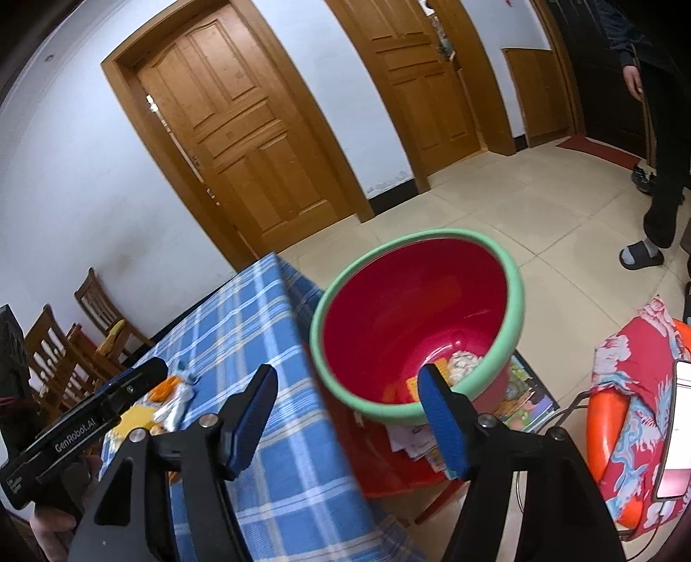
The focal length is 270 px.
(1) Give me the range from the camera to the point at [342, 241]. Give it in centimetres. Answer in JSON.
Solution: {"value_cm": 163}
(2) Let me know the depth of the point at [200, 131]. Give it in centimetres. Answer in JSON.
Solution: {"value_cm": 129}
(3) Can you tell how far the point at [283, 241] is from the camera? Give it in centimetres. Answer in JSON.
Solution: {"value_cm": 189}
